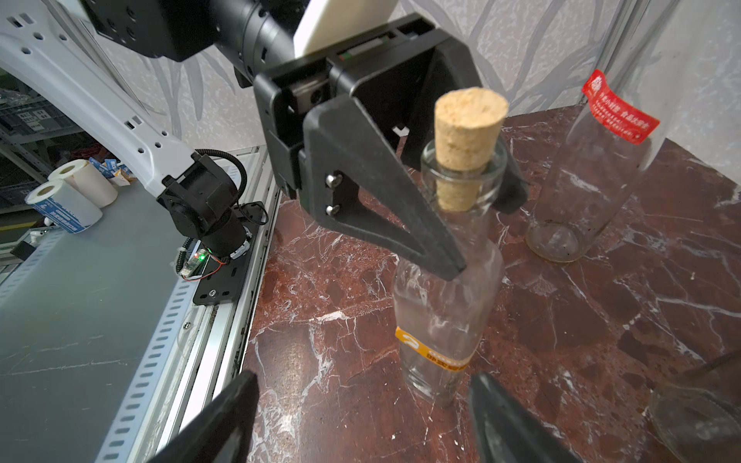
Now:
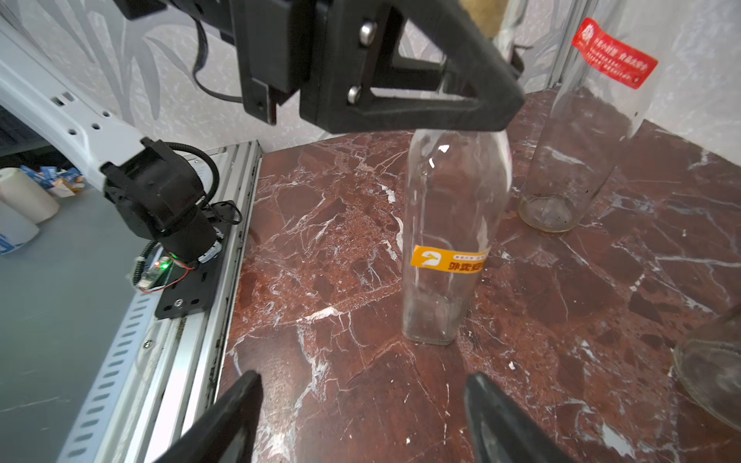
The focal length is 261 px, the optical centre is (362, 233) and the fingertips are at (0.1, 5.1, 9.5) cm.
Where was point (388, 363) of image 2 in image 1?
[384, 368]
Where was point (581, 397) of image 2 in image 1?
[553, 422]
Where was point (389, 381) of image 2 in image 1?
[383, 384]
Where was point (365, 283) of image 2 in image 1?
[372, 293]
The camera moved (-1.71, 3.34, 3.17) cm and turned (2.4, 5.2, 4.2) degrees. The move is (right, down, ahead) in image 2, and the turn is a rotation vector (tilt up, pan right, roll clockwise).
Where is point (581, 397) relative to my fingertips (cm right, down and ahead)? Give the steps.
Match in image 1: (553, 422)
Lens distortion: small
With the camera's turn undone = (553, 422) rotated by (-2.4, -5.2, -4.2) degrees = (537, 413)
Shift in x = 537 - 581 = -44 px
Pixels from centre = 537 - 362 = 175 px
Depth = (focal length × move right - pixels from centre × move ahead) / shift = (261 × (-1.71) - 175 × 3.17) / (-44) = (-446.31 - 554.75) / (-44) = -1001.06 / (-44) = 22.8 cm
Right of the camera ≈ 19.3 cm
Down from the camera ≈ 13.5 cm
Offset = (right, down, depth) - fingertips = (19.3, 13.5, 22.8) - (0.1, 5.1, 9.5) = (19.2, 8.4, 13.3) cm
Between the fingers? no
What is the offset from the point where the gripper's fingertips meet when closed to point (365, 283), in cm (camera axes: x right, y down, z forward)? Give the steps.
Match in image 1: (372, 293)
Lens distortion: small, but non-square pixels can throw off triangulation
Depth ≈ 32.2 cm
Right of the camera ≈ 0.4 cm
Down from the camera ≈ 5.8 cm
Offset = (right, down, depth) - fingertips = (0.4, 5.8, 32.2) - (0.1, 5.1, 9.5) = (0.3, 0.7, 22.7) cm
Between the fingers? no
